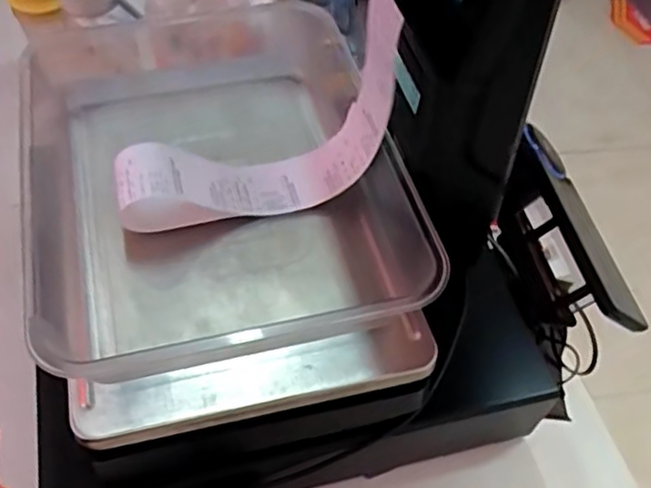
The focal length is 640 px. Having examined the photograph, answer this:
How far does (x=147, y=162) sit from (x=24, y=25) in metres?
0.45

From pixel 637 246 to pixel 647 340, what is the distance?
9.45 inches

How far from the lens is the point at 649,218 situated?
1.58 metres

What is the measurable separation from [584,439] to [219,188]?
0.55 metres

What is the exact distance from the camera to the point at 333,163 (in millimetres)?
527

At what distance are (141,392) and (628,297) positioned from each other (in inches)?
16.10

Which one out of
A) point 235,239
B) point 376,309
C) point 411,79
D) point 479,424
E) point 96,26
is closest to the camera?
point 376,309

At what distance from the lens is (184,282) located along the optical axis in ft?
1.56

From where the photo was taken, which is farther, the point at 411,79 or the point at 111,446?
the point at 411,79

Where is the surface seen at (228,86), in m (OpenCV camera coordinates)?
(-0.092, -0.147, 0.620)

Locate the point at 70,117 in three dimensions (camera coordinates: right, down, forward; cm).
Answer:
(-23.4, -11.4, 59.4)

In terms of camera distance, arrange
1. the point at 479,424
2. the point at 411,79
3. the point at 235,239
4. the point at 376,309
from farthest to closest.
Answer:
the point at 479,424, the point at 235,239, the point at 411,79, the point at 376,309

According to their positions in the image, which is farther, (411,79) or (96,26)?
(96,26)

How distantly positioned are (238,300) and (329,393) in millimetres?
97

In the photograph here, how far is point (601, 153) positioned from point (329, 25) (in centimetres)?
122.9

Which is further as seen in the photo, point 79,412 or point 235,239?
point 235,239

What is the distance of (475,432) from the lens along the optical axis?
1.863 ft

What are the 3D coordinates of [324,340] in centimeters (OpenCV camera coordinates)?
(-0.1, 6.9, 44.7)

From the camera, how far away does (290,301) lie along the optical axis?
1.556ft

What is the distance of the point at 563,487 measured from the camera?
2.342ft

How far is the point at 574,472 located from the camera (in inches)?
28.85

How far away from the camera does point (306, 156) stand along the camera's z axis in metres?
0.54

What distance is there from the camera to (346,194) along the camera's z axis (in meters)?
0.52
